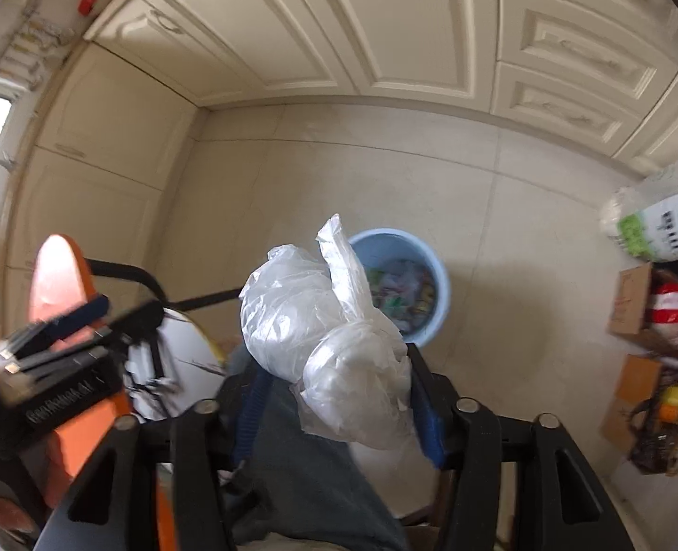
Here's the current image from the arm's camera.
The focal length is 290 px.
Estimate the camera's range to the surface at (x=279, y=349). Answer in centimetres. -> approx. 8.9 cm
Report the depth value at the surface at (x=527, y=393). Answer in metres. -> approx. 0.614 m
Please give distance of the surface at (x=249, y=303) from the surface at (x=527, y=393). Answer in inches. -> approx. 31.7 in
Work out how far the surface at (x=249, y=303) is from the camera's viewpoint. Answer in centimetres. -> approx. 9.9 cm
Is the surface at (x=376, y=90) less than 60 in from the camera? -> yes
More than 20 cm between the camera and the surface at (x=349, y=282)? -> no
